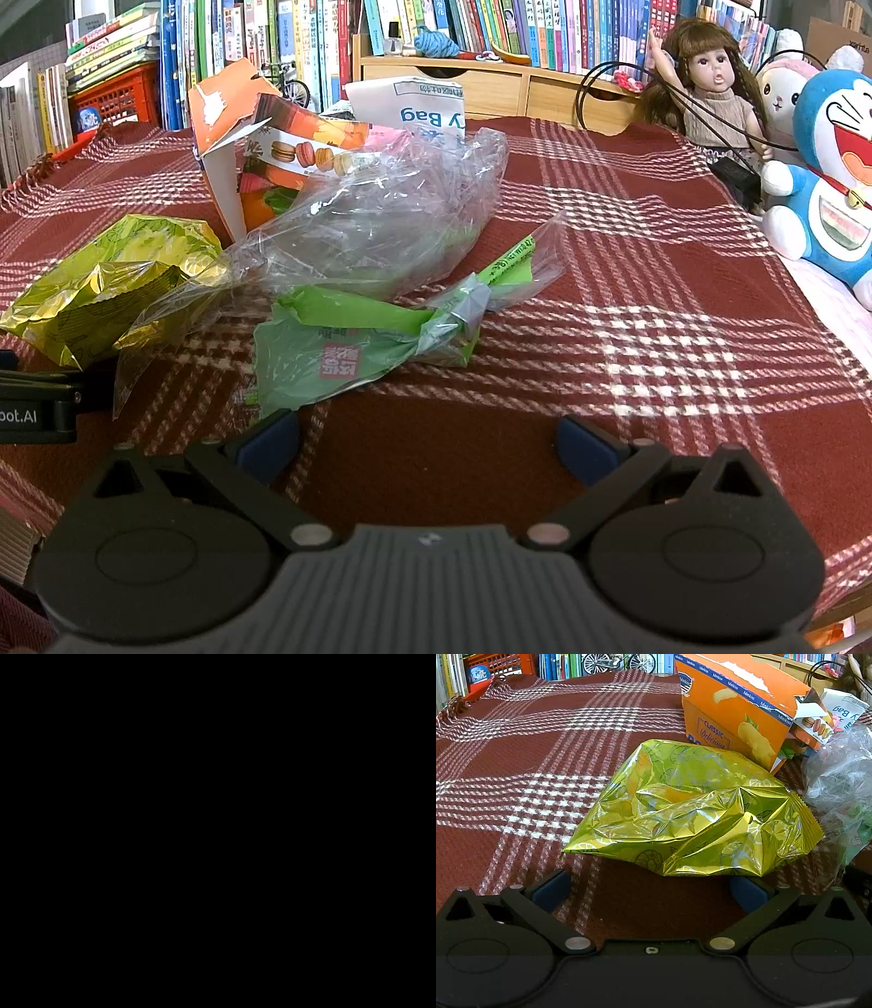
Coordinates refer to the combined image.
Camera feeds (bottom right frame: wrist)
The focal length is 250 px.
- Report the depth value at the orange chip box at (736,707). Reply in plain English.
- That's 18.1 cm.
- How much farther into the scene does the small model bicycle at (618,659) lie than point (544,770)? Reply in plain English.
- It's 25.7 cm farther away.
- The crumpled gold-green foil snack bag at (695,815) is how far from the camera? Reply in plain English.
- 13.2 cm.
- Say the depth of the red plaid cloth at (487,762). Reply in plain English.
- Around 23.0 cm.
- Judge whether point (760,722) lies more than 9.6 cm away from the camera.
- Yes
